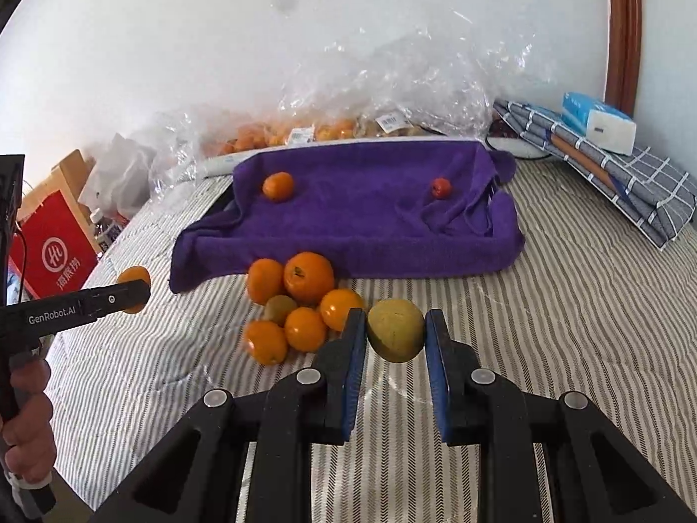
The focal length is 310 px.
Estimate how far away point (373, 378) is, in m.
0.195
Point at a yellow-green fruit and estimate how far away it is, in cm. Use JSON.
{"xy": [396, 326], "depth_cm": 10.5}
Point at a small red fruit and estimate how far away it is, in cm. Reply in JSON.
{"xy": [440, 187], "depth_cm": 33.2}
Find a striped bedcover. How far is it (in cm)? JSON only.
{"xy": [618, 319], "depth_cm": 20.6}
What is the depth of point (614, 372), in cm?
17.0
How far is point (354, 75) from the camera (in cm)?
48.3
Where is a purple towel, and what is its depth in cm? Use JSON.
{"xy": [363, 207], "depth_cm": 33.7}
